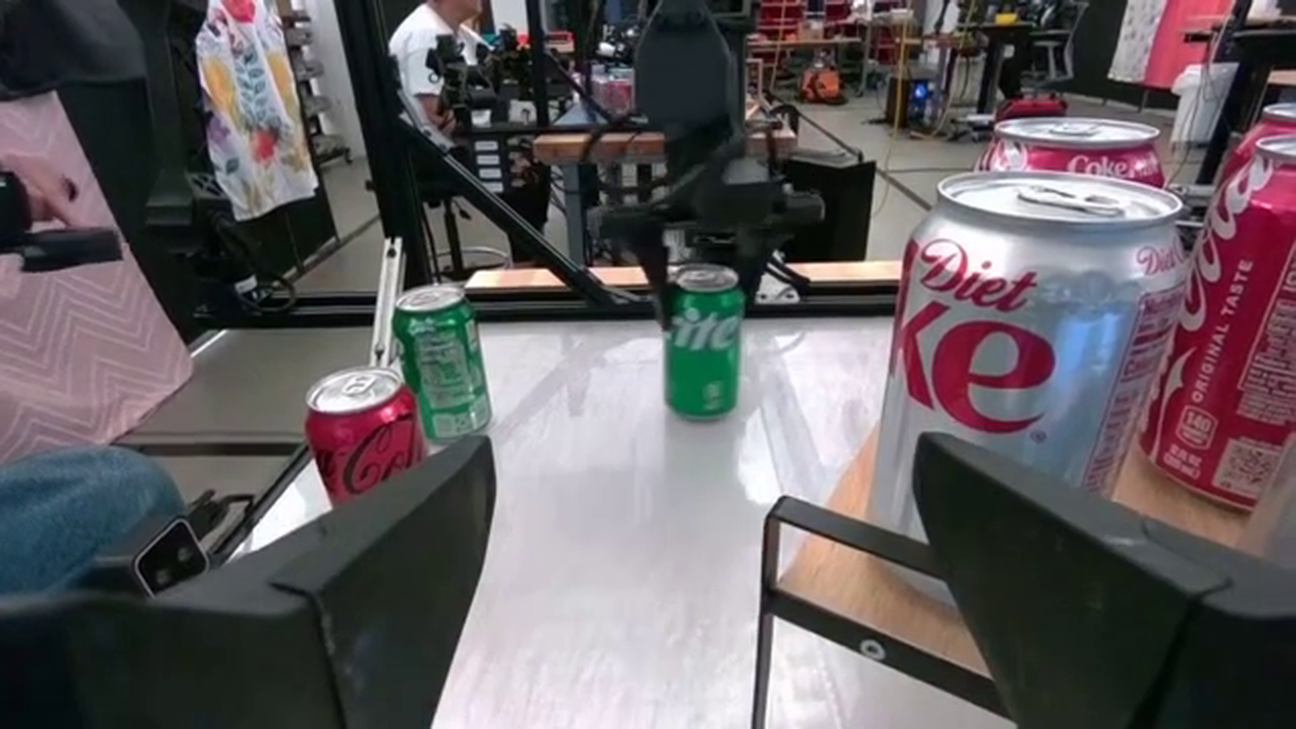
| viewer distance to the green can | 565 mm |
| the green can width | 65 mm |
